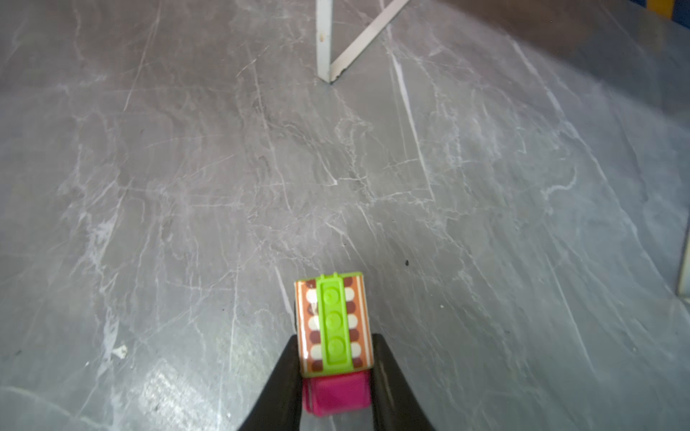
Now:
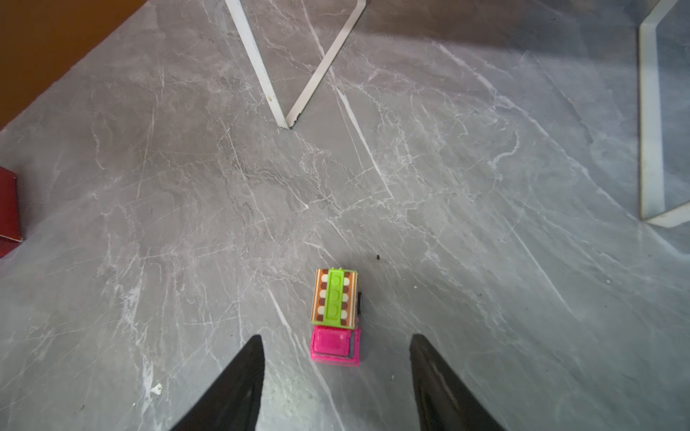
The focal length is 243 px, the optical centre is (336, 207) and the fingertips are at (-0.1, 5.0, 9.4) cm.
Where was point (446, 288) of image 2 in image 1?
[473, 316]
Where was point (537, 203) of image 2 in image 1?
[582, 249]
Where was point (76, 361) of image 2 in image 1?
[16, 294]
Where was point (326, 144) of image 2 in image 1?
[368, 116]
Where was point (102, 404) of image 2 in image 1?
[46, 354]
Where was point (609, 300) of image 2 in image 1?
[631, 368]
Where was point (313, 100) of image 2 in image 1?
[362, 58]
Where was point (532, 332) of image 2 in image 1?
[552, 383]
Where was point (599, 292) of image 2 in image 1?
[624, 359]
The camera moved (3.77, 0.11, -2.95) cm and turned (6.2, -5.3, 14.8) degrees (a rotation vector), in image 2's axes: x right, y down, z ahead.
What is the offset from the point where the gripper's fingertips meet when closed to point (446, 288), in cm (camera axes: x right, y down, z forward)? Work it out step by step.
Same point in image 1: (473, 316)
Lens distortion: small
With the camera's turn undone = (473, 316) rotated by (-6.2, 5.3, -14.8) degrees = (543, 310)
Parallax in x = 543 − 446 = 97 px
Pixels from centre = 543 − 336 = 207 px
Depth = (focal length × move right − pixels from centre × move ahead) / parallax = (243 × 3.77 − 207 × (-2.95)) / 97 = (916.11 − (-610.65)) / 97 = 1526.76 / 97 = 15.7 cm
Right of the camera ≈ 7.2 cm
Down from the camera ≈ 4.9 cm
Offset = (right, down, depth) − fingertips = (7.2, 4.9, 15.7) − (-0.1, 5.0, 9.4) = (7.3, -0.1, 6.3) cm
Between the fingers? no
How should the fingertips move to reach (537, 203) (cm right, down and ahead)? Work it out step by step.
Same point in image 1: (582, 249)
Lens distortion: small
With the camera's turn undone = (582, 249) rotated by (-6.2, 5.3, -14.8) degrees = (642, 206)
Parallax in x = 642 − 537 = 105 px
Pixels from centre = 642 − 336 = 306 px
Depth = (focal length × move right − pixels from centre × move ahead) / parallax = (243 × 3.77 − 306 × (-2.95)) / 105 = (916.11 − (-902.7)) / 105 = 1818.81 / 105 = 17.3 cm
Right of the camera = (x − centre x) × depth / focal length = (537 − 336) × 17.3 / 243 = 14.3 cm
Down from the camera = (y − centre y) × depth / focal length = (203 − 207) × 17.3 / 243 = -0.3 cm
Offset = (right, down, depth) − fingertips = (14.3, -0.3, 17.3) − (-0.1, 5.0, 9.4) = (14.4, -5.3, 7.9) cm
Between the fingers? no
